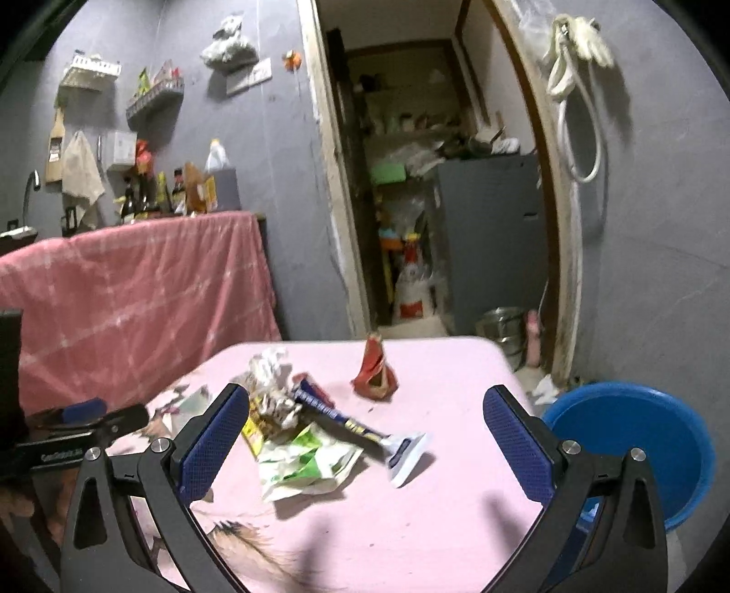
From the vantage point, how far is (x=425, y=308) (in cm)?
174.5

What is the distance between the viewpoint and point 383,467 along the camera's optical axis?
185mm

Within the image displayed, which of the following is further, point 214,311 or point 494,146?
point 494,146

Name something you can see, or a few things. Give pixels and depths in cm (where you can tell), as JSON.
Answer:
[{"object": "blue tube", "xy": [360, 429], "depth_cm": 19.0}, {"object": "green-white bag", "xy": [305, 461], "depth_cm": 17.4}, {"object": "red wrapper", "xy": [374, 370], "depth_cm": 28.8}, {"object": "open doorway", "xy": [434, 182], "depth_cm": 113.3}, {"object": "blue basin", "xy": [639, 438]}, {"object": "table", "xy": [434, 524], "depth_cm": 12.8}]

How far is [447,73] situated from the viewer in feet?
5.027

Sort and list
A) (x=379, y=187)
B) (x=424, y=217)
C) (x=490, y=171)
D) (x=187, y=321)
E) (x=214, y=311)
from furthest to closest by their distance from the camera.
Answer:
(x=379, y=187) → (x=424, y=217) → (x=490, y=171) → (x=214, y=311) → (x=187, y=321)

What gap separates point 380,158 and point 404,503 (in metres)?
2.042

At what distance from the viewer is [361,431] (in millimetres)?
188

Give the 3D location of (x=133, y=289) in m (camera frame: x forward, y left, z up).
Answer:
(0.328, 0.354, 0.023)

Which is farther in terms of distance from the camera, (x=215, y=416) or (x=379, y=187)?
(x=379, y=187)

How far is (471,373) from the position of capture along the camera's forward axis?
0.941 ft

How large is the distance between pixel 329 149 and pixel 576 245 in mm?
813

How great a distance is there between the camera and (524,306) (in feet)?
3.713

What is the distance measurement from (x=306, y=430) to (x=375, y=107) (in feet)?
7.221

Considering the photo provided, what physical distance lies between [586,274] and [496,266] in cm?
44.3

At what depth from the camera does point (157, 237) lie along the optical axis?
381 millimetres

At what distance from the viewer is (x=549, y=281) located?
2.805 ft

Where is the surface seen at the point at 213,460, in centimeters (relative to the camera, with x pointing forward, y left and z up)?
(7.2, 4.8, -5.1)
